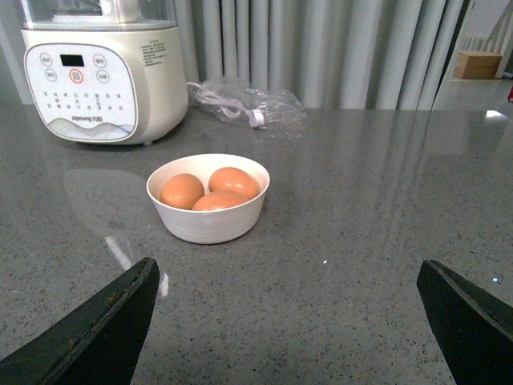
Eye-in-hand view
if the hand moves 0.1 meters straight ahead, does it still fall short of the egg at <227, 178>
[A] Yes [B] No
[A]

Is the white bowl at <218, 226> positioned to the left or right of the gripper in this frame?
[A] left [B] right
[A]

Is the white kitchen appliance right of the gripper or left of it?
[A] left [B] right
[A]

Looking down the gripper's axis, how far ahead of the tips is the white kitchen appliance?
[A] 0.224 meters [B] 0.586 meters [C] 0.363 meters
[C]

